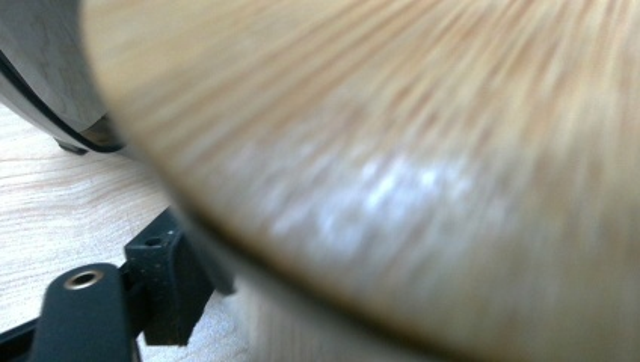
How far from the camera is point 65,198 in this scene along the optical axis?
20.0 centimetres
